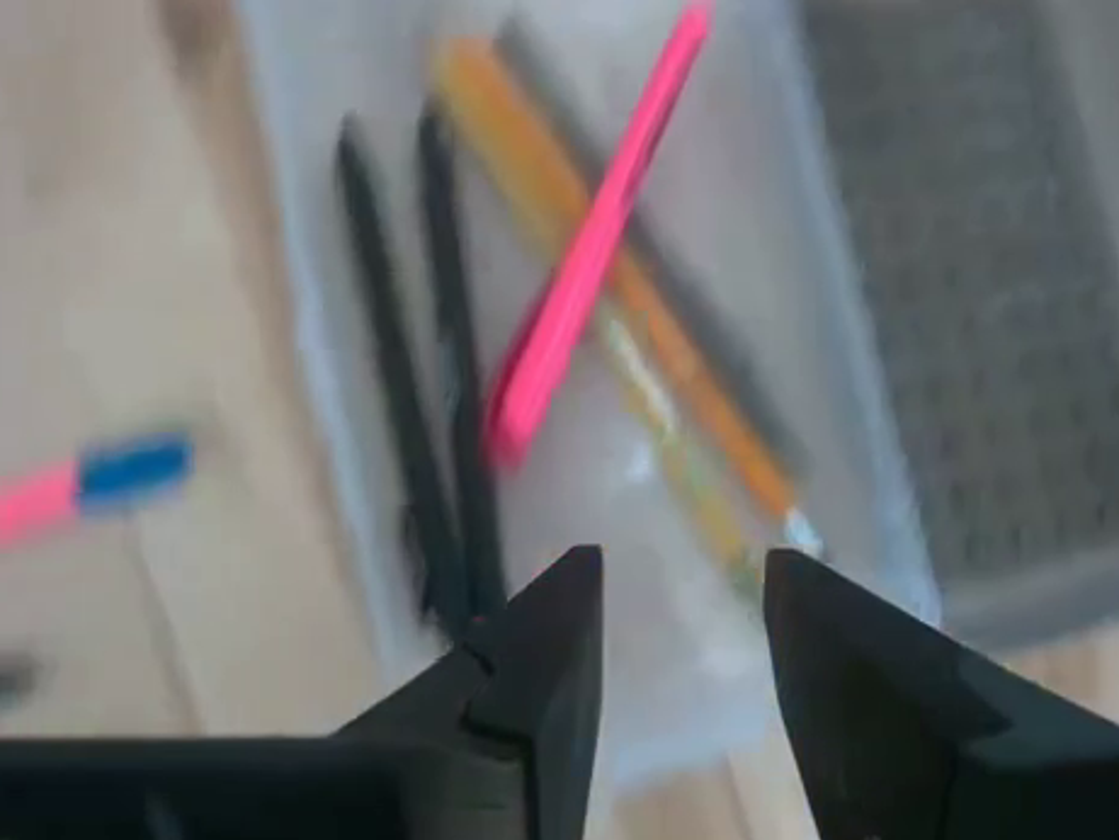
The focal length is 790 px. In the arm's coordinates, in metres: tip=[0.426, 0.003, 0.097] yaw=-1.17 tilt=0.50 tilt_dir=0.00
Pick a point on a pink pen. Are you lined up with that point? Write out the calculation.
Pink pen: at (598, 229)
Going straight down, the gripper lands at: (567, 548)
Gap right in the picture ≈ 0.004 m
Gap up in the picture ≈ 0.083 m
Picture right, in the arm's axes = (cos(yaw), sin(yaw)) = (cos(-1.17), sin(-1.17)) = (0.390, -0.921)
Picture up, in the arm's axes = (-sin(yaw), cos(yaw)) = (0.921, 0.390)
Move = gap right × picture right + gap up × picture up = 0.004 × (0.390, -0.921) + 0.083 × (0.921, 0.390) = (0.078, 0.029) m
Target = tip + move = (0.426, 0.003) + (0.078, 0.029) = (0.504, 0.032) m
Distance to move = √(0.078² + 0.029²) = 0.083 m
Lined up (within 0.02 m)? 0.083 ≥ 0.02, so no
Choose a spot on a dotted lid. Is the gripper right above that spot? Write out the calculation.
Dotted lid: at (1025, 316)
Going straight down, the gripper lands at: (567, 548)
Gap right in the picture ≈ 0.147 m
Gap up in the picture ≈ 0.073 m
Picture right, in the arm's axes = (cos(yaw), sin(yaw)) = (cos(-1.17), sin(-1.17)) = (0.390, -0.921)
Picture up, in the arm's axes = (-sin(yaw), cos(yaw)) = (0.921, 0.390)
Move = gap right × picture right + gap up × picture up = 0.147 × (0.390, -0.921) + 0.073 × (0.921, 0.390) = (0.125, -0.107) m
Target = tip + move = (0.426, 0.003) + (0.125, -0.107) = (0.551, -0.104) m
Distance to move = √(0.125² + (-0.107)²) = 0.165 m
Lined up (within 0.02 m)? 0.165 ≥ 0.02, so no
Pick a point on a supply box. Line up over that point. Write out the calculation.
Supply box: at (333, 331)
Going straight down, the gripper lands at: (567, 548)
Gap right in the picture ≈ -0.063 m
Gap up in the picture ≈ 0.057 m
Picture right, in the arm's axes = (cos(yaw), sin(yaw)) = (cos(-1.17), sin(-1.17)) = (0.390, -0.921)
Picture up, in the arm's axes = (-sin(yaw), cos(yaw)) = (0.921, 0.390)
Move = gap right × picture right + gap up × picture up = -0.063 × (0.390, -0.921) + 0.057 × (0.921, 0.390) = (0.028, 0.080) m
Target = tip + move = (0.426, 0.003) + (0.028, 0.080) = (0.454, 0.083) m
Distance to move = √(0.028² + 0.080²) = 0.085 m
Lined up before the move (within 0.02 m)? 0.085 ≥ 0.02, so no
